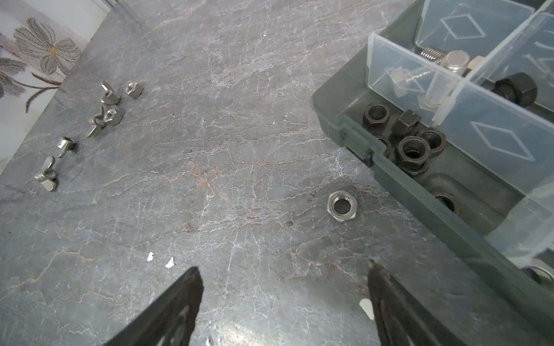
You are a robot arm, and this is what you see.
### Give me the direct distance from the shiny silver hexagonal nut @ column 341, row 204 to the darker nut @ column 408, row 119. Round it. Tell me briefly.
Best guess: 3in.

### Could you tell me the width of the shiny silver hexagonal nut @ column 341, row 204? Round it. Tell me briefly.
Around 1in across.

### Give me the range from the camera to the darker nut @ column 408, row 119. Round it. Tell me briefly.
About 6in.

